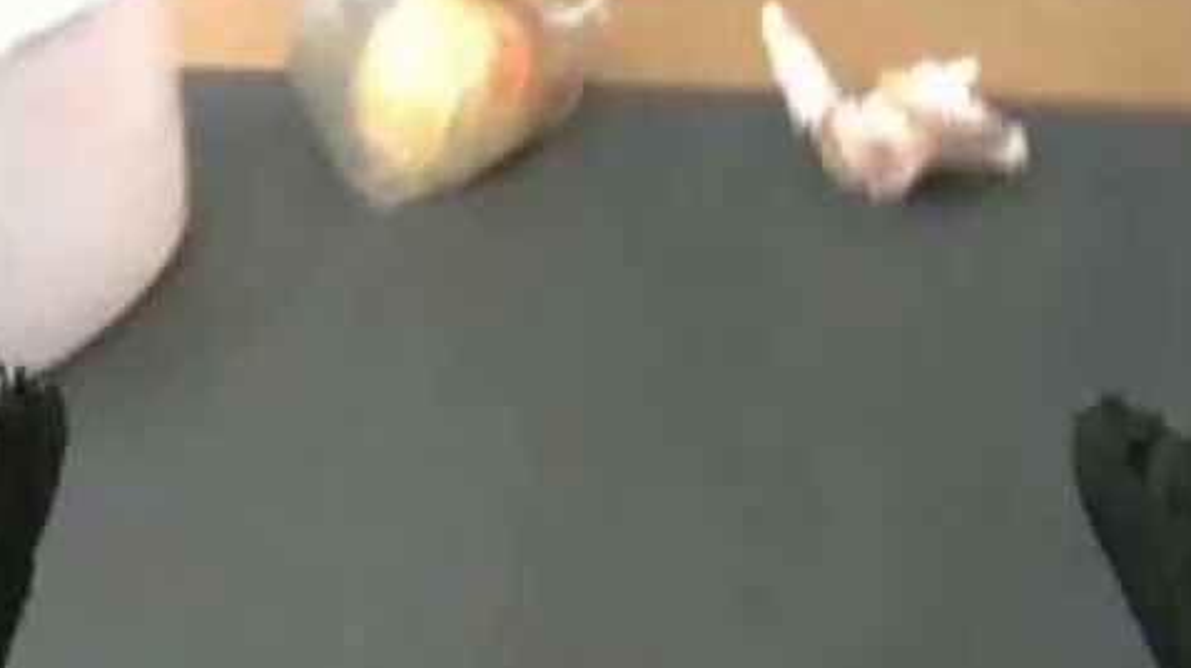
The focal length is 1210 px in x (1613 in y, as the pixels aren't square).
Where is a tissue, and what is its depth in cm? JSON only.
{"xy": [895, 123], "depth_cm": 40.5}
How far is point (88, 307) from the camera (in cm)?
41.9
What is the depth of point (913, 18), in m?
0.530
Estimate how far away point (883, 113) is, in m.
0.409
